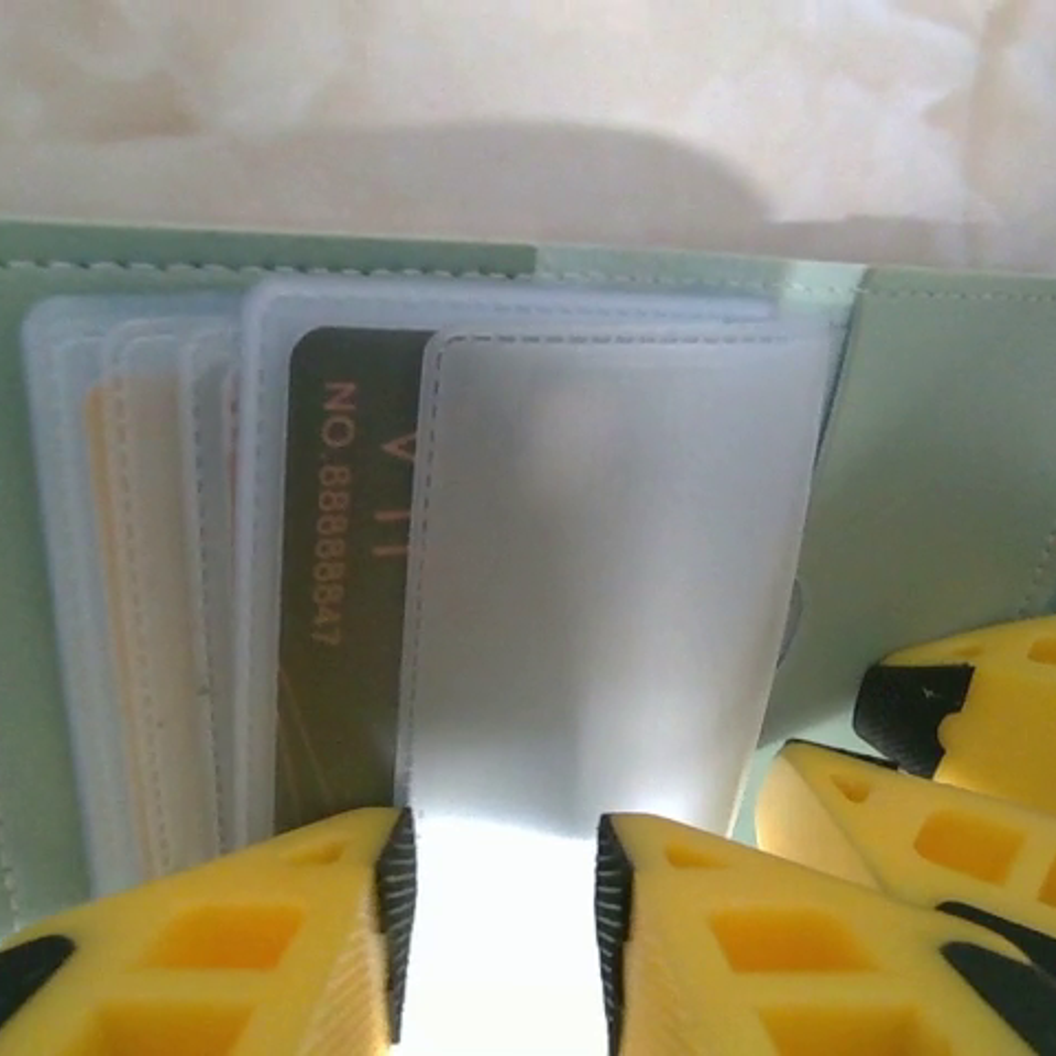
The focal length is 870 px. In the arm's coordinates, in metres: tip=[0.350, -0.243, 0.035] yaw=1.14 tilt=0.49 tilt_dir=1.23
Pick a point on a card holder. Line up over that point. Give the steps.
Card holder: pixel (612, 478)
Where the gripper would land: (475, 810)
Gap right in the picture ≈ 0.017 m
Gap up in the picture ≈ 0.037 m
Picture right, in the arm's axes = (cos(yaw), sin(yaw)) = (cos(1.14), sin(1.14)) = (0.418, 0.909)
Picture up, in the arm's axes = (-sin(yaw), cos(yaw)) = (-0.909, 0.418)
Move = gap right * picture right + gap up * picture up = 0.017 * (0.418, 0.909) + 0.037 * (-0.909, 0.418) = (-0.027, 0.031) m
Goal = tip + move = (0.350, -0.243) + (-0.027, 0.031) = (0.323, -0.212) m
Distance to move = sqrt((-0.027)^2 + 0.031^2) = 0.041 m
Already lined up (within 0.02 m)? 0.041 >= 0.02, so no
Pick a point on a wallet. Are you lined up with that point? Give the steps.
Wallet: pixel (89, 386)
Where the gripper would land: (475, 810)
Gap right in the picture ≈ -0.033 m
Gap up in the picture ≈ 0.052 m
Picture right, in the arm's axes = (cos(yaw), sin(yaw)) = (cos(1.14), sin(1.14)) = (0.418, 0.909)
Picture up, in the arm's axes = (-sin(yaw), cos(yaw)) = (-0.909, 0.418)
Move = gap right * picture right + gap up * picture up = -0.033 * (0.418, 0.909) + 0.052 * (-0.909, 0.418) = (-0.061, -0.008) m
Goal = tip + move = (0.350, -0.243) + (-0.061, -0.008) = (0.289, -0.251) m
Distance to move = sqrt((-0.061)^2 + (-0.008)^2) = 0.062 m
Lined up (within 0.02 m)? 0.062 >= 0.02, so no
